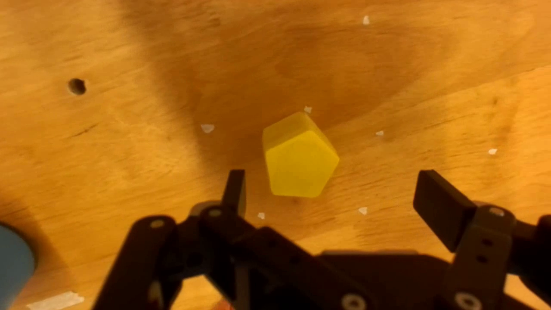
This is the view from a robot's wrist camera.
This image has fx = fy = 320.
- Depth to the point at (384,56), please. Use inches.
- approx. 7.3 in
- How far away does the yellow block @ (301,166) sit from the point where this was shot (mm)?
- approx. 172 mm
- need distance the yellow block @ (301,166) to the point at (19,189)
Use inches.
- approx. 7.1 in
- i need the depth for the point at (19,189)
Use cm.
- approx. 20.0 cm
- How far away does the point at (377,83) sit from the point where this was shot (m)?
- approx. 0.191 m
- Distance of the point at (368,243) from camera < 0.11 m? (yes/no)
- no
